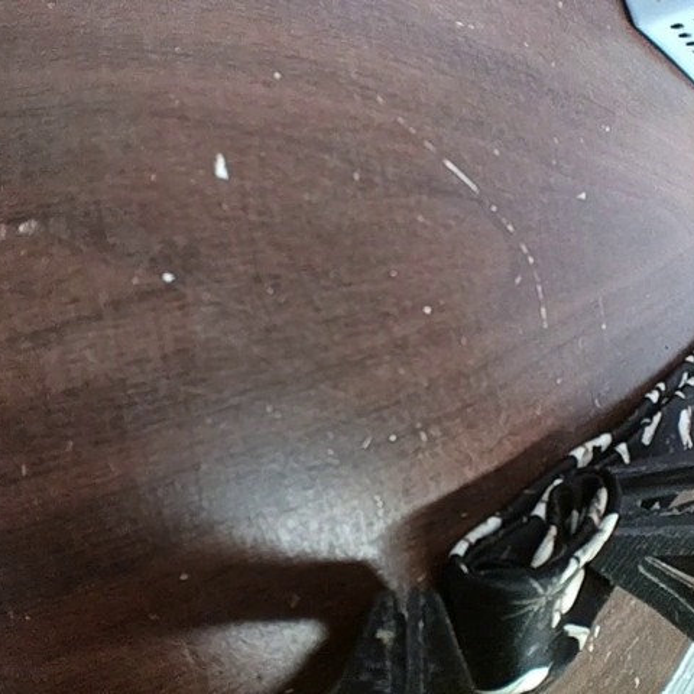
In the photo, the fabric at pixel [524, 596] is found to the right of the gripper.
